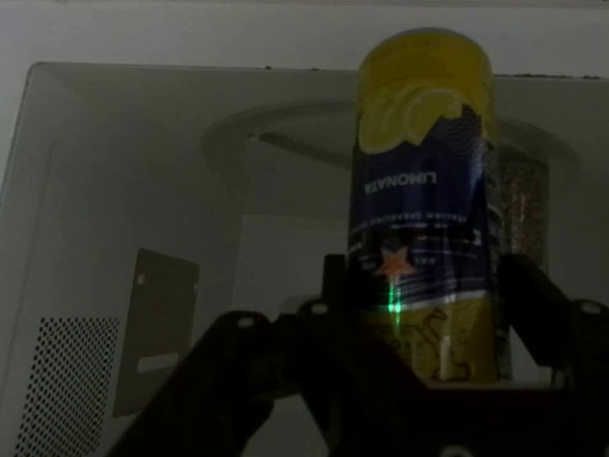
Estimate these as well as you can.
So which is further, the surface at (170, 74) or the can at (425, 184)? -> The surface at (170, 74)
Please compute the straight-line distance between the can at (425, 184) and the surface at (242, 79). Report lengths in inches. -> 4.9 inches
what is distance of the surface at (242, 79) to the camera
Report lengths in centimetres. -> 23.1 centimetres
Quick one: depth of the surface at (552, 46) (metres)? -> 0.193 metres
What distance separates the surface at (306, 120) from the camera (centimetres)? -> 26.9 centimetres
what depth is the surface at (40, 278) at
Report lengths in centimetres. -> 26.0 centimetres
